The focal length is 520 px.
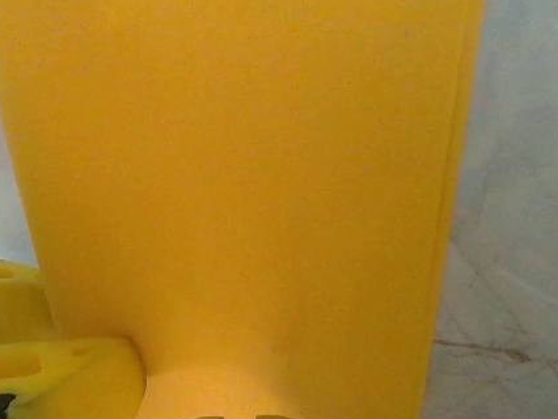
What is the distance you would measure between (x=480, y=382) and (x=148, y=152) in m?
0.06

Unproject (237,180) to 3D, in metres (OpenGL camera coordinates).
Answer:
(-0.007, 0.005, -0.083)

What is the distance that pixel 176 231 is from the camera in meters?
0.10

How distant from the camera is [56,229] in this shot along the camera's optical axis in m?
0.11

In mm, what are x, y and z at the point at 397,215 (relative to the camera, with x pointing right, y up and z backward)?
(15, -1, -69)

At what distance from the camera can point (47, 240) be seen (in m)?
0.11

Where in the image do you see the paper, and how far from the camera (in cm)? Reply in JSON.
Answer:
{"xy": [225, 157], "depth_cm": 8.3}

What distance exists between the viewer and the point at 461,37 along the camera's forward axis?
0.190 feet

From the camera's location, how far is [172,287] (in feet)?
0.34

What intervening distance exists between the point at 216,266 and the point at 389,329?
0.112 feet

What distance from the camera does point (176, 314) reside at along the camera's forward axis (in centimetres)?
10.7

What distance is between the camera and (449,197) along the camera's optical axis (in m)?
0.06

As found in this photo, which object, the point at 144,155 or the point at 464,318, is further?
the point at 144,155

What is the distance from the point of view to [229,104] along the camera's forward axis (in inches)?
3.10

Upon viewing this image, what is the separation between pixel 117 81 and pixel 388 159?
4.7cm

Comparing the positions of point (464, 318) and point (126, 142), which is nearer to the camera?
point (464, 318)
